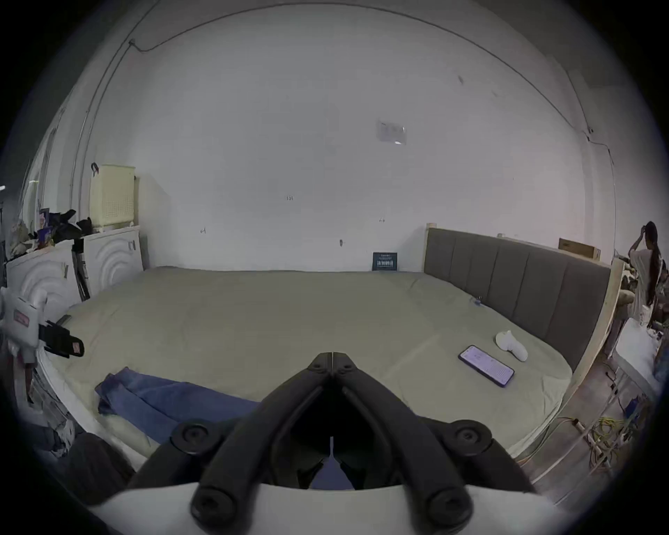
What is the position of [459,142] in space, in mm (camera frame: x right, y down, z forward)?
(983, -982, 1148)

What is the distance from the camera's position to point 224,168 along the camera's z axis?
3.611 ft

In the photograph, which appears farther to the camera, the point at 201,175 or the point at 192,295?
the point at 201,175

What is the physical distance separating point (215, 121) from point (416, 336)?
173.5 centimetres

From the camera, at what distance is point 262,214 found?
1.20 m

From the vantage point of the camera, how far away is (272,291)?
0.87 metres

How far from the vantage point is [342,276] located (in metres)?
1.15

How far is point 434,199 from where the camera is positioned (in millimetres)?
1256

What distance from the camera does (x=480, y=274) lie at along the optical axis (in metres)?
0.71

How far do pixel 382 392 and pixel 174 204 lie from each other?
5.538ft

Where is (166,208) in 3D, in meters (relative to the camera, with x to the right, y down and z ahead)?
(-1.282, -0.454, 1.111)

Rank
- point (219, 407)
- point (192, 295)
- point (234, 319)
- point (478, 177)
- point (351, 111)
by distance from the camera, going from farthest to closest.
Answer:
point (478, 177)
point (351, 111)
point (192, 295)
point (234, 319)
point (219, 407)

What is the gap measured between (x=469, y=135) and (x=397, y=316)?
5.246 feet

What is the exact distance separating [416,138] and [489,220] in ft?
3.01

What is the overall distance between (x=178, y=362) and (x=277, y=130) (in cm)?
135.1

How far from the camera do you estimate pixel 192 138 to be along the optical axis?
100.5 centimetres

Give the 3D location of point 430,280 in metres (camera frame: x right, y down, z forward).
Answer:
(0.526, 0.071, 1.010)

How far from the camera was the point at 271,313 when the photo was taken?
26.23 inches

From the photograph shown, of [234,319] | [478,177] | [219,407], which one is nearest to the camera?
[219,407]

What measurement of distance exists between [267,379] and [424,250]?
128.5 centimetres

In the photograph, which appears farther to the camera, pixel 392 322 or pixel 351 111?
pixel 351 111

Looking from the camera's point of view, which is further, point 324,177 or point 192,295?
point 324,177

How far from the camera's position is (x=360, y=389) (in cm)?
7.1
